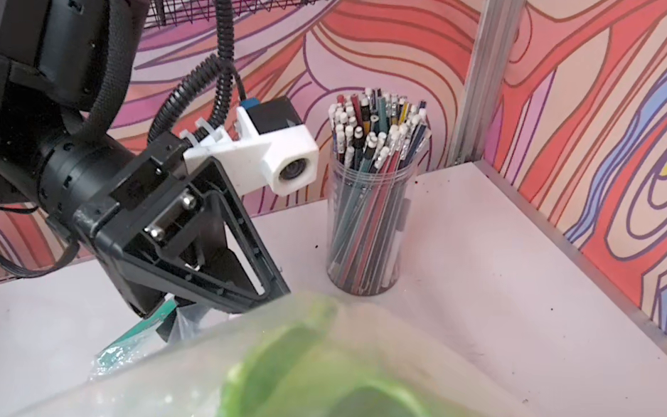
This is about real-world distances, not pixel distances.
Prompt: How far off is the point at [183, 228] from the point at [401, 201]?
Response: 283 mm.

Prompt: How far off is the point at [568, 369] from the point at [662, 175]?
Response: 211 mm.

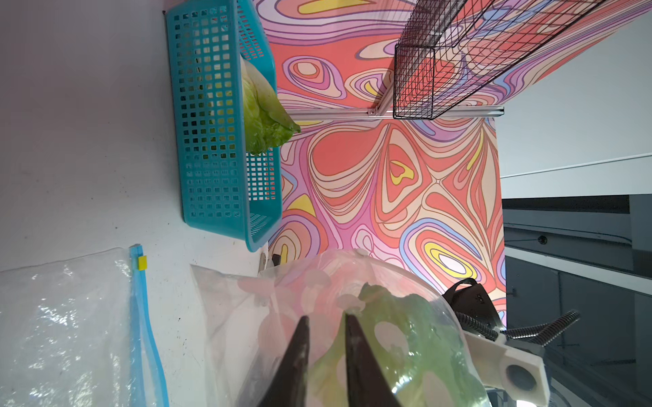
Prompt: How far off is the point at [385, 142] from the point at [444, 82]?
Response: 264 mm.

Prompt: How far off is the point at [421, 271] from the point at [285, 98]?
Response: 781 mm.

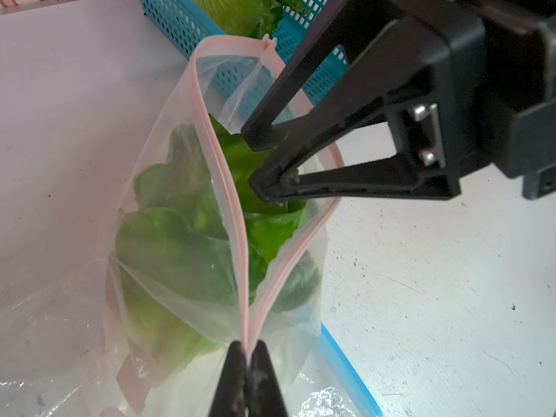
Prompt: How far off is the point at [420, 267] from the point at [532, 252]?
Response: 175 mm.

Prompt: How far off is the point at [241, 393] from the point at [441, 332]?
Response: 338 mm.

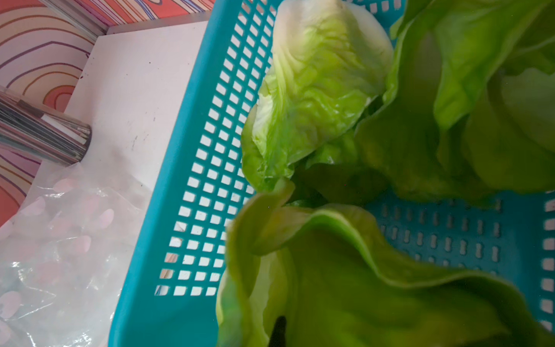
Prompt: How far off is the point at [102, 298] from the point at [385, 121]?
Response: 407 mm.

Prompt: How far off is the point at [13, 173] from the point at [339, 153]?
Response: 748 mm.

